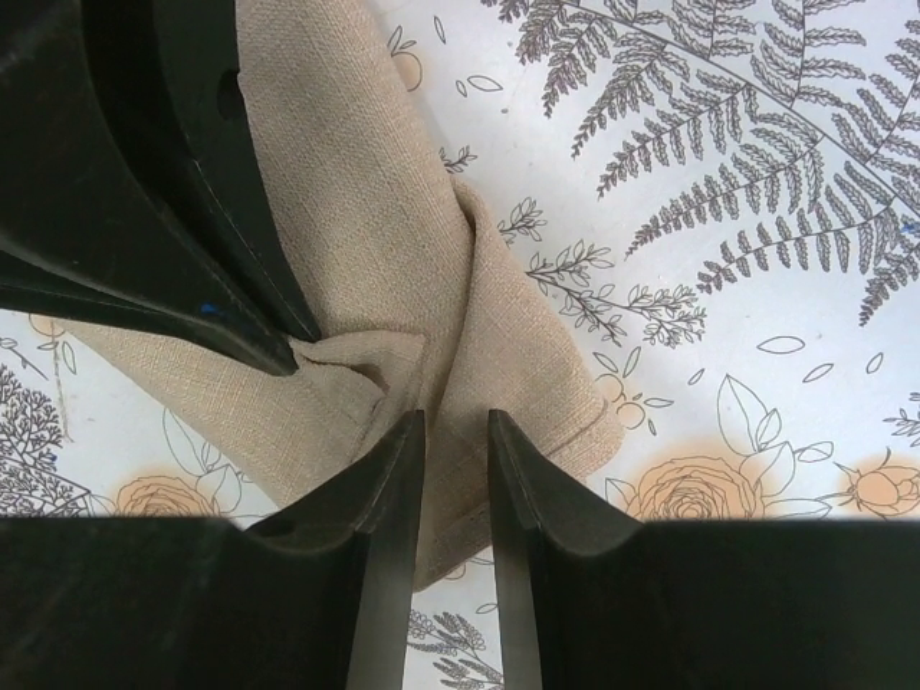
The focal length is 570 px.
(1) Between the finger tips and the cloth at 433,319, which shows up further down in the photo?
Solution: The finger tips.
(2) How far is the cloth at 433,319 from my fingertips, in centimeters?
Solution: 2.9 cm.
